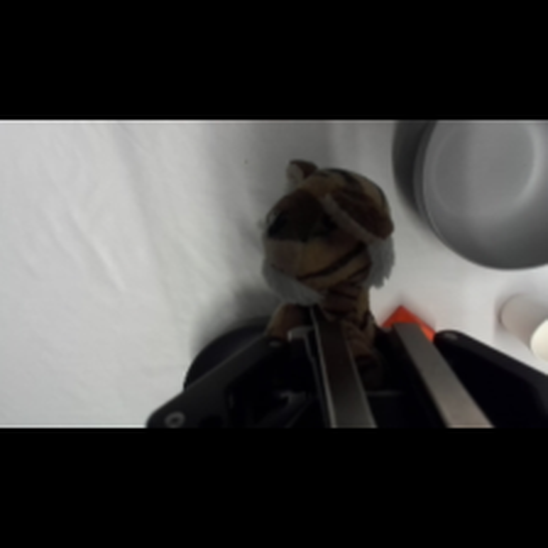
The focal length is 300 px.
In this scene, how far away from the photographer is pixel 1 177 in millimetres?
296

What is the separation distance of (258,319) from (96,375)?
217 mm

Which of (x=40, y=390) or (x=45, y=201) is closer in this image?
(x=45, y=201)

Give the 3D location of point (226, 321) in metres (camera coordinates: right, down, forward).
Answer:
(-0.056, 0.051, 0.340)

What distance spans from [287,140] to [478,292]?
0.263 metres

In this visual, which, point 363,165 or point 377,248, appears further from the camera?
point 363,165

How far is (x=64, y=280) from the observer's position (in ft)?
1.072

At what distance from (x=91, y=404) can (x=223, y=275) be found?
246 millimetres

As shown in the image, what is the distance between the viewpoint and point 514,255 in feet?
0.895

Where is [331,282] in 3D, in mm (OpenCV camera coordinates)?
(23, 2, 120)

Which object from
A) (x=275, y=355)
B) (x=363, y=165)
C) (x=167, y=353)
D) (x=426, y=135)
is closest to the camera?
(x=275, y=355)

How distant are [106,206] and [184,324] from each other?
14.9 cm

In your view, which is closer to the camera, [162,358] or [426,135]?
[426,135]

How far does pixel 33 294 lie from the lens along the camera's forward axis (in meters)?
0.332

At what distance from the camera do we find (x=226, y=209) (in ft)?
0.994

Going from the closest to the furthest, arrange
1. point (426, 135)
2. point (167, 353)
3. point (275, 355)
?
point (275, 355)
point (426, 135)
point (167, 353)

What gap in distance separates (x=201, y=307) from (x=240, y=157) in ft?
0.542

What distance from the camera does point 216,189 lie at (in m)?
0.298

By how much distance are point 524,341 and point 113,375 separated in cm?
45.5

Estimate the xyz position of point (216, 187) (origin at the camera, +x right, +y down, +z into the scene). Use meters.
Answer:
(-0.059, -0.091, 0.297)

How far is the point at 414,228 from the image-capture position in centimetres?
30.7

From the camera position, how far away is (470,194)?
292mm

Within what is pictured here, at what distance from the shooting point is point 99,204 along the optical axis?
0.994 feet
